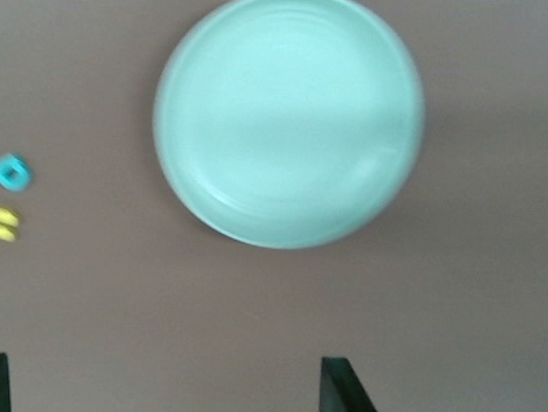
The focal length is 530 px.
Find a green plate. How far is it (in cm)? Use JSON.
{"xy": [290, 115], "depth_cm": 41.7}
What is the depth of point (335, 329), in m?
0.480
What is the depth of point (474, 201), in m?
0.449
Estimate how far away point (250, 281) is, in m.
0.464
